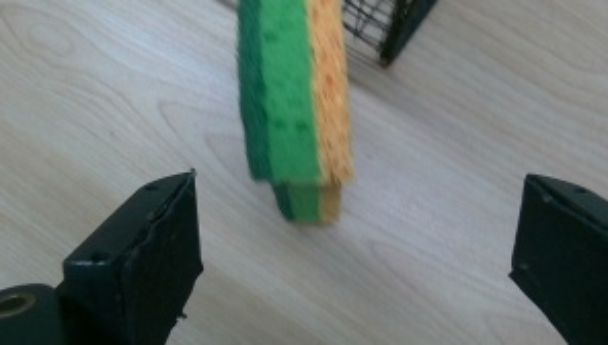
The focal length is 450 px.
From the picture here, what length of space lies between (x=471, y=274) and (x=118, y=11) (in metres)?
0.210

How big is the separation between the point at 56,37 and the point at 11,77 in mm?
28

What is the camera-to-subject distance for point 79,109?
0.700 feet

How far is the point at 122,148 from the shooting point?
20.9cm

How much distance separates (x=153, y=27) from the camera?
22.1 cm

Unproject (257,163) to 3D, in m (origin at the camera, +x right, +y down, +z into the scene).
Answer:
(-0.011, -0.002, 0.111)

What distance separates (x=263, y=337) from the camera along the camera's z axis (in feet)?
0.626

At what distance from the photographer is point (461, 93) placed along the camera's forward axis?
0.693 ft

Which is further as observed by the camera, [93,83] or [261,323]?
[93,83]

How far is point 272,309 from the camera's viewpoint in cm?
19.3

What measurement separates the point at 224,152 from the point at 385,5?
108 mm

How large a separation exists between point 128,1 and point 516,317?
23.6 cm

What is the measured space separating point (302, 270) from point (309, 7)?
0.120 m

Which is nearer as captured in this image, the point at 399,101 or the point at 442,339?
the point at 442,339

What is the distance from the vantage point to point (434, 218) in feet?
0.655

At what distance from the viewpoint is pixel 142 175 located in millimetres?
206

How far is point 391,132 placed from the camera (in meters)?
0.208

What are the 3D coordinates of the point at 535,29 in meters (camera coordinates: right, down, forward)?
(0.115, -0.071, 0.216)

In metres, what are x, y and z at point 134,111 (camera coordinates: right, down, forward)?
(-0.080, -0.029, 0.212)

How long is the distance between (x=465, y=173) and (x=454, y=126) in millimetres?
23

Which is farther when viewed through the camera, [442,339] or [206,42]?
[206,42]
